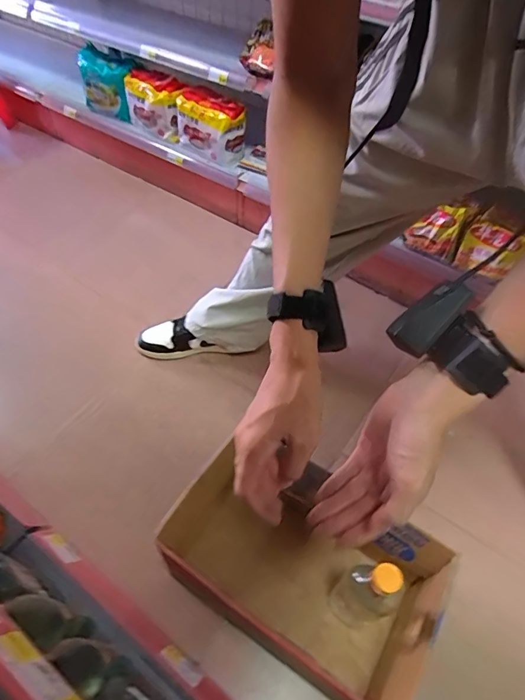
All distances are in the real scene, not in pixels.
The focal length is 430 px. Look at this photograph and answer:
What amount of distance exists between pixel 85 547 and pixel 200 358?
445 mm

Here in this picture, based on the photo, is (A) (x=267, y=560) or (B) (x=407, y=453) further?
(A) (x=267, y=560)

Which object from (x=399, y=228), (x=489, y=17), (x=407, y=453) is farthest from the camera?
(x=399, y=228)

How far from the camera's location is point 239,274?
2.914 ft

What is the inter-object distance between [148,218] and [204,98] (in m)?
0.408

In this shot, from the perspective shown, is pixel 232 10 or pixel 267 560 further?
pixel 232 10

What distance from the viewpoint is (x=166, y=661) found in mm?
556

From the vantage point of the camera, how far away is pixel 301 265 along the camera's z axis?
37.8cm

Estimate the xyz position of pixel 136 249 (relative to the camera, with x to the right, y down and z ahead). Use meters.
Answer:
(-0.403, -0.323, 1.391)

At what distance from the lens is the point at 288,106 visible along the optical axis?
35.0 cm

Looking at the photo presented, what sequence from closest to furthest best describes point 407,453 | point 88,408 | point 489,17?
point 407,453 → point 489,17 → point 88,408

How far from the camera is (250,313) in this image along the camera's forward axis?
872mm

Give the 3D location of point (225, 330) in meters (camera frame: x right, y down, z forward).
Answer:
(-0.080, -0.042, 0.940)

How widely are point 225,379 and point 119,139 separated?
2.686ft

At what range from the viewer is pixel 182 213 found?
4.554 ft

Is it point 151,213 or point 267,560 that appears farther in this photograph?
point 151,213

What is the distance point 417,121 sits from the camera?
0.522m

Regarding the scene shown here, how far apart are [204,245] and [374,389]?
0.695 m

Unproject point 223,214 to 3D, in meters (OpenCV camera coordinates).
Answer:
(-0.124, -0.431, 1.385)

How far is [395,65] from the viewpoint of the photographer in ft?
1.690

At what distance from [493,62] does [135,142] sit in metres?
1.076

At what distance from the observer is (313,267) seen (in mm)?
385

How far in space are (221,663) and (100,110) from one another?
57.20 inches
